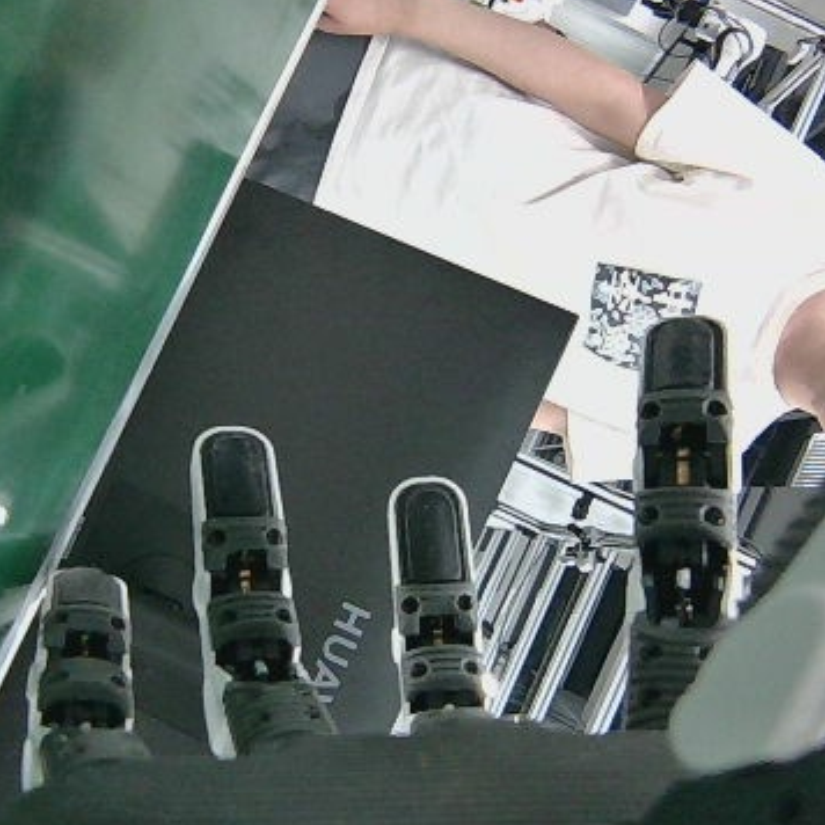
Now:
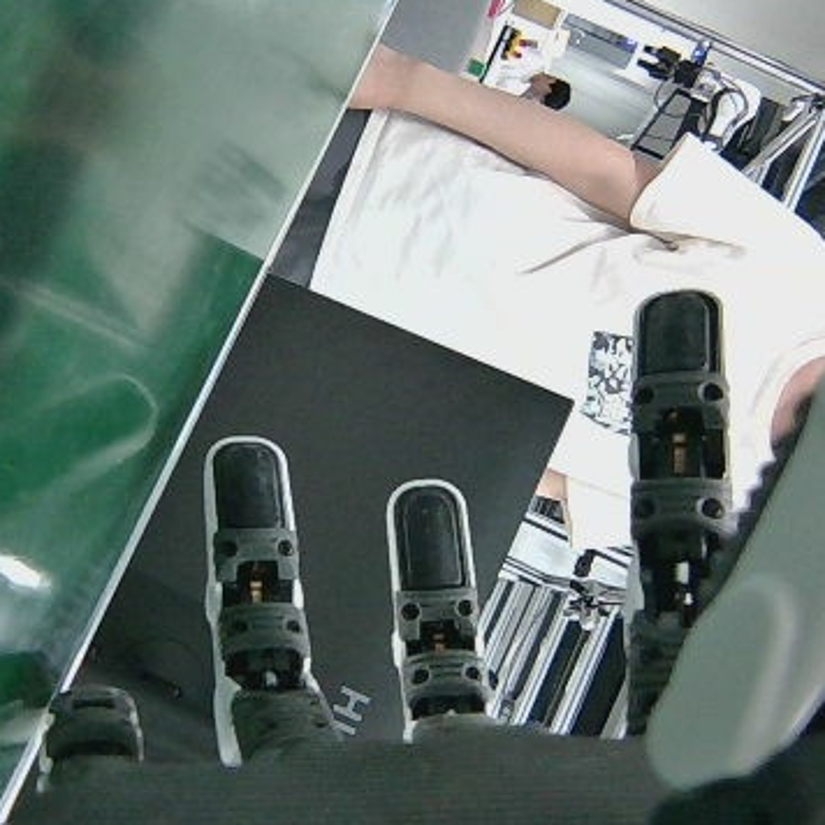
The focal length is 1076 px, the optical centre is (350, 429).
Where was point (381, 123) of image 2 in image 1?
[382, 50]
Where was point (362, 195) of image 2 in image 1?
[363, 123]
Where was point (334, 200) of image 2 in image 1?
[335, 128]
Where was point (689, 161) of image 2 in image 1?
[697, 87]
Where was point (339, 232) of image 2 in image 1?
[339, 160]
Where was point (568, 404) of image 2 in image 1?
[570, 321]
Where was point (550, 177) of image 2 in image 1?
[554, 105]
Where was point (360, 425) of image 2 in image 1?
[362, 340]
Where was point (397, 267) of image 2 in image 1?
[398, 197]
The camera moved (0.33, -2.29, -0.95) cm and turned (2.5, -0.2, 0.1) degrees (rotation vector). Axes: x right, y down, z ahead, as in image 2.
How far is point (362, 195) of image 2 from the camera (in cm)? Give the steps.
Match in image 1: (363, 123)
Lens distortion: small
Without the rotation = (363, 123) rotated by (-2.5, 0.2, -0.1) degrees = (366, 173)
Disparity in y = 173 − 195 = -22 px
Pixels from centre = 173 − 429 = -256 px
Depth = (focal length × move down − pixels from centre × move ahead) ÷ disparity = (1076 × (-2.29) − (-256) × (-0.95)) ÷ (-22) = (-2464.04 − 243.2) ÷ (-22) = -2707.24 ÷ (-22) = 123.1 cm
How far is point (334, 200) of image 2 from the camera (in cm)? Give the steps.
Match in image 1: (335, 128)
Lens distortion: small
Without the rotation = (335, 128) rotated by (-2.5, 0.2, -0.1) degrees = (338, 178)
Disparity in y = 178 − 200 = -22 px
Pixels from centre = 178 − 429 = -251 px
Depth = (focal length × move down − pixels from centre × move ahead) ÷ disparity = (1076 × (-2.29) − (-251) × (-0.95)) ÷ (-22) = (-2464.04 − 238.45) ÷ (-22) = -2702.49 ÷ (-22) = 122.8 cm
